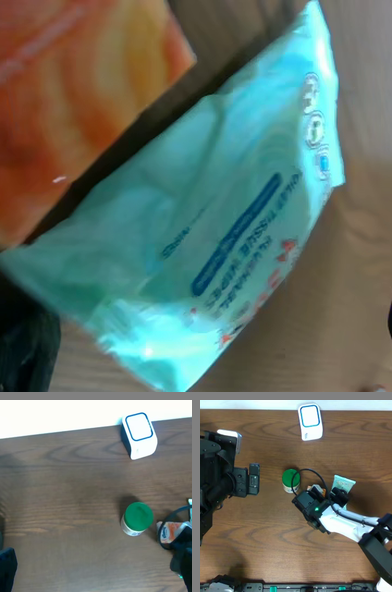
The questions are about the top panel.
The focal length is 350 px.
- Which way should you move, and how far in each direction, so you point directly at the orange packet near (9, 98)?
1: right: 30 millimetres / down: 62 millimetres
2: left: 30 millimetres / down: 62 millimetres
3: right: 30 millimetres / up: 62 millimetres
4: left: 30 millimetres / up: 62 millimetres
- 4: left: 30 millimetres / up: 62 millimetres
